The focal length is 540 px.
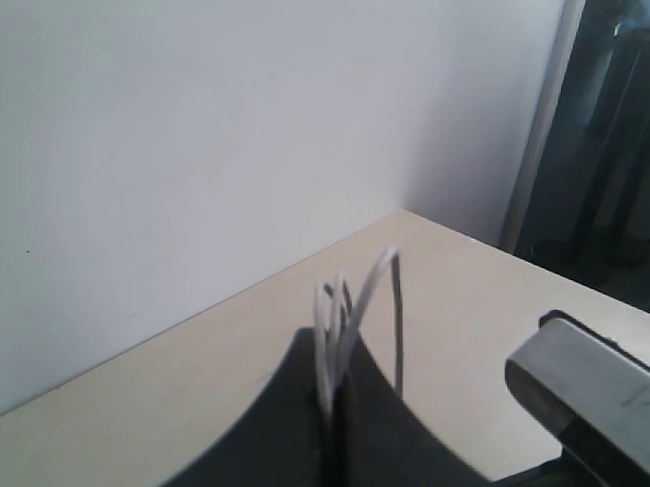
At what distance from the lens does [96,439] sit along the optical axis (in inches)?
20.92

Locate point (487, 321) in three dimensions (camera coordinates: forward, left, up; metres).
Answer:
(0.732, -0.218, -0.104)

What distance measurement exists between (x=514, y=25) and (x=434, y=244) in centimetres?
47.9

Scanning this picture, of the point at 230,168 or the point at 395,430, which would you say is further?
the point at 230,168

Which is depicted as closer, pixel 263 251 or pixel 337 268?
pixel 263 251

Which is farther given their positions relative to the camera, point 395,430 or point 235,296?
point 235,296

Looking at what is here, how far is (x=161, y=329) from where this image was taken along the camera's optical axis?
0.664 metres

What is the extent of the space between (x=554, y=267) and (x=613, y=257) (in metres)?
0.302

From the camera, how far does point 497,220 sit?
143.9 centimetres

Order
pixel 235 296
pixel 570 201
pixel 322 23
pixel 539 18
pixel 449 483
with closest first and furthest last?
pixel 449 483 → pixel 322 23 → pixel 235 296 → pixel 539 18 → pixel 570 201

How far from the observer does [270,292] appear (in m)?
0.751

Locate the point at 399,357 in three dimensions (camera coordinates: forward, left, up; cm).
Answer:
(65.3, -8.9, -13.6)

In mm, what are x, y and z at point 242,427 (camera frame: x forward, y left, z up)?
(79, 12, -26)

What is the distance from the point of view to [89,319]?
1.903 ft

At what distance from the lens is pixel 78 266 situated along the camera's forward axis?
1.779 ft

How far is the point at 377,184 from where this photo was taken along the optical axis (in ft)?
2.957

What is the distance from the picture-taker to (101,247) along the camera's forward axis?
0.552 metres

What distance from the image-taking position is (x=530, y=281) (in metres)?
0.821

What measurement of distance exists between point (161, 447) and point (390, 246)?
44.5 centimetres

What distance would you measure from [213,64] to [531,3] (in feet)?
2.528

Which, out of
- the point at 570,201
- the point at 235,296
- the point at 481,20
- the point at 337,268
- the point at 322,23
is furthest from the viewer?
the point at 570,201

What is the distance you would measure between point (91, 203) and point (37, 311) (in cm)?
11.6

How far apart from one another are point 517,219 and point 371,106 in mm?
854
